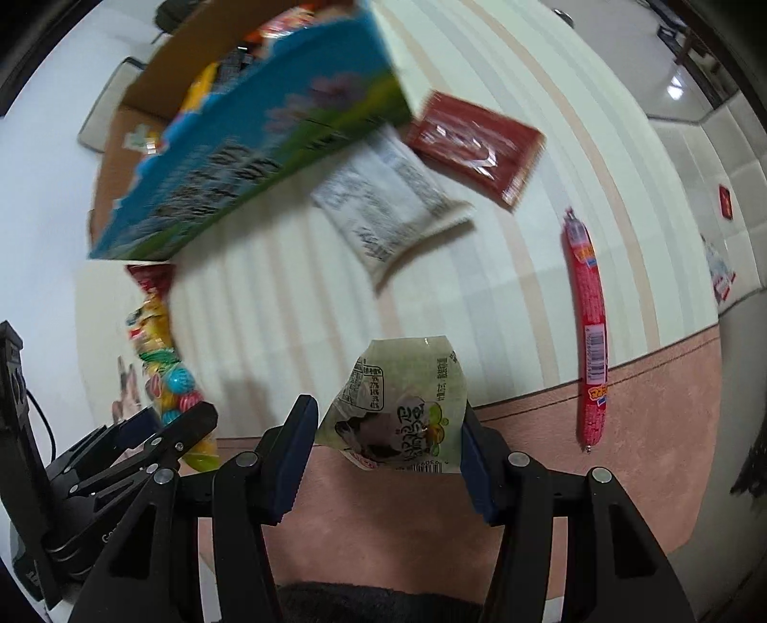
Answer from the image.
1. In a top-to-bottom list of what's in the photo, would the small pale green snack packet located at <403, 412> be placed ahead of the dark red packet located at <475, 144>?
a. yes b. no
b
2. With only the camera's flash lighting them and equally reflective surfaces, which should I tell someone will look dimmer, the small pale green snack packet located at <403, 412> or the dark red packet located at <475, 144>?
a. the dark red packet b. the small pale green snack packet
a
